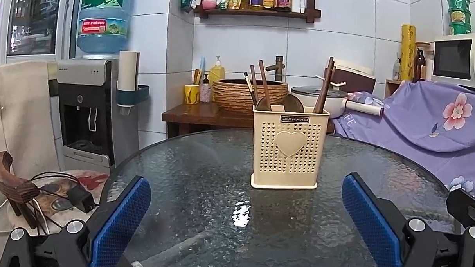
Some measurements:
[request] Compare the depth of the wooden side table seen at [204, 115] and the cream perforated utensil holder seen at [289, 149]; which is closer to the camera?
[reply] The nearer one is the cream perforated utensil holder.
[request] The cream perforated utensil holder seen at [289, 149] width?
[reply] Around 13.0 centimeters across.
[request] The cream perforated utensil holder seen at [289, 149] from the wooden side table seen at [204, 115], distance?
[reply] I'd say 70.6 centimeters.
